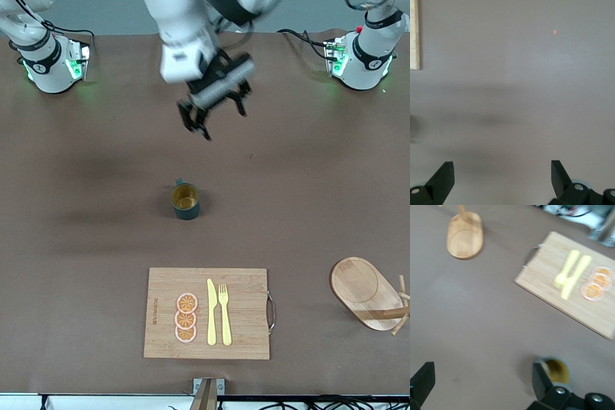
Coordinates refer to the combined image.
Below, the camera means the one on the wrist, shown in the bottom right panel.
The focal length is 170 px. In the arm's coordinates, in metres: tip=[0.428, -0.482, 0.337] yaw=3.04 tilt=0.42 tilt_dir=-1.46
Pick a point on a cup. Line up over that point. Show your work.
Cup: pixel (556, 369)
Going straight down, the gripper lands at: (502, 366)
Error right in the picture: about 0.153 m
Error up in the picture: about -0.012 m
Picture right, in the arm's axes = (cos(yaw), sin(yaw)) = (cos(3.04), sin(3.04)) = (-0.995, 0.101)
Picture up, in the arm's axes = (-sin(yaw), cos(yaw)) = (-0.101, -0.995)
Move = error right * picture right + error up * picture up = 0.153 * (-0.995, 0.101) + (-0.012) * (-0.101, -0.995) = (-0.151, 0.027) m
New position = tip + move = (0.428, -0.482) + (-0.151, 0.027) = (0.277, -0.455) m
Distance to move = sqrt((-0.151)^2 + 0.027^2) = 0.153 m
Lined up already (within 0.02 m)? 0.153 >= 0.02, so no
